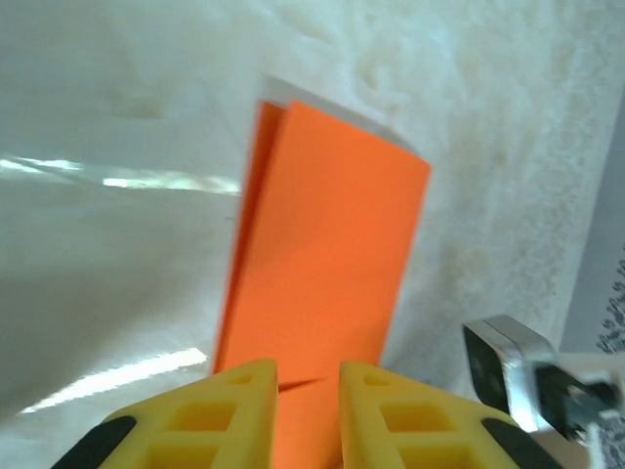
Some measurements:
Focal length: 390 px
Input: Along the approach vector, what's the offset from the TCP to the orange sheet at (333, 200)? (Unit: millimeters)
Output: 61
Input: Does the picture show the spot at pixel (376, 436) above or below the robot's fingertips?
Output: below
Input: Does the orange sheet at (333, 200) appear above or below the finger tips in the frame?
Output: above
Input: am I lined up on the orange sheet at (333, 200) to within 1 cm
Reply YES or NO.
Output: NO
